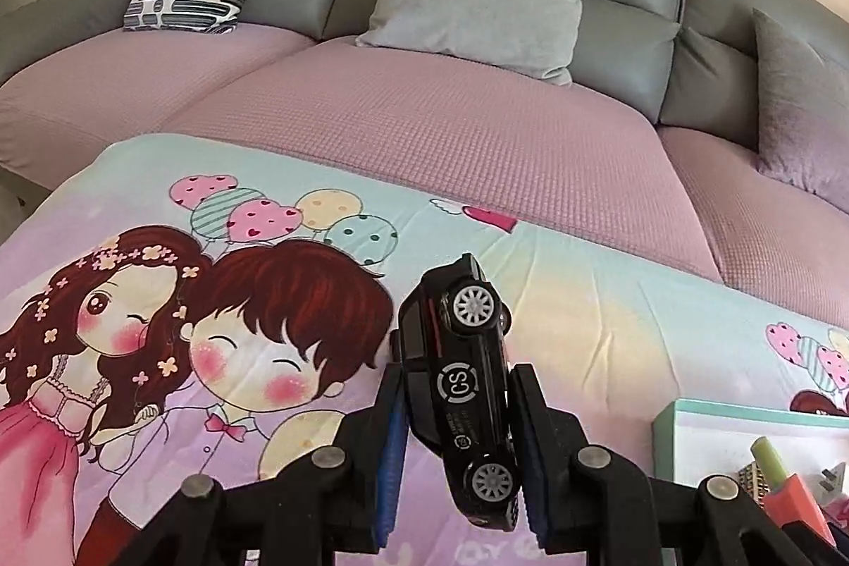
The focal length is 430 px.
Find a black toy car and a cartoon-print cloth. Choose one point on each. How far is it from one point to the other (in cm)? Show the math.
Black toy car: pixel (464, 388), depth ≈ 10.1 cm
Cartoon-print cloth: pixel (105, 346), depth ≈ 22.0 cm
Difference in the image plane ≈ 24.2 cm
Depth difference = 22.0 - 10.1 = 11.9 cm
Distance = √(difference in the image plane² + depth difference²) = √(24.2² + 11.9²) = 27.0 cm
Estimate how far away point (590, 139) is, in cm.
59.4
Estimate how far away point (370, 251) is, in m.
0.334
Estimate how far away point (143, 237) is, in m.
0.288
